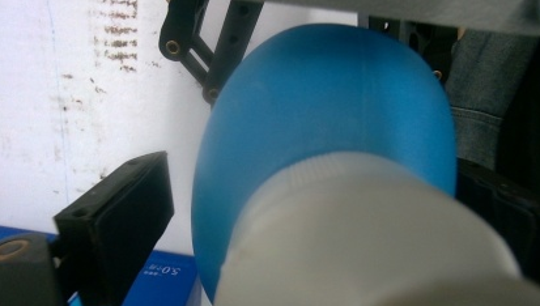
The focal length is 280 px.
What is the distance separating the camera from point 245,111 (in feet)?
0.25

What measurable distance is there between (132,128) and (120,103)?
2.6 cm

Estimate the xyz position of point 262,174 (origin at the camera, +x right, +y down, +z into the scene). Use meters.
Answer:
(-0.002, 0.006, 0.074)

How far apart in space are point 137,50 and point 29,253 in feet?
0.79

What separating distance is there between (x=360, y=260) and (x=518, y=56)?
1.376 ft

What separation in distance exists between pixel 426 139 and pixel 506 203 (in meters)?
0.02

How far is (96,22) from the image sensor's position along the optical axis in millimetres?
249

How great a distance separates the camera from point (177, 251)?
1.032ft

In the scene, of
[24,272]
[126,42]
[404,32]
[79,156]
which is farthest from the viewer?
[79,156]

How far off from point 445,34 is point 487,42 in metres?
0.35

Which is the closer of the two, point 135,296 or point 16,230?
point 135,296

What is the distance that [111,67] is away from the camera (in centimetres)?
25.9

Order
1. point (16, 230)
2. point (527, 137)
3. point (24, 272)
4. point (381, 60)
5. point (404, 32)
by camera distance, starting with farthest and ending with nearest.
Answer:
point (527, 137)
point (16, 230)
point (404, 32)
point (381, 60)
point (24, 272)

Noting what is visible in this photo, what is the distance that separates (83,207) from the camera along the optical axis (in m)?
0.07

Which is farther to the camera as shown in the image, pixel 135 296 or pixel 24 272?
pixel 135 296

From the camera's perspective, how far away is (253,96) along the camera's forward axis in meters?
0.07

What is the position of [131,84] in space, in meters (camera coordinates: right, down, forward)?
(-0.130, -0.064, 0.263)

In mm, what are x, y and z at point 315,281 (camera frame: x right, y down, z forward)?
(7, 21, 46)

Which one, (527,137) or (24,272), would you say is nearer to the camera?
(24,272)

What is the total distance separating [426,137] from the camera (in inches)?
2.95

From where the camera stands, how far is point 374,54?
74 millimetres

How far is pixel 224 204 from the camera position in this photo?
7.8cm

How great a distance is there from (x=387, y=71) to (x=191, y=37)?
6.7cm
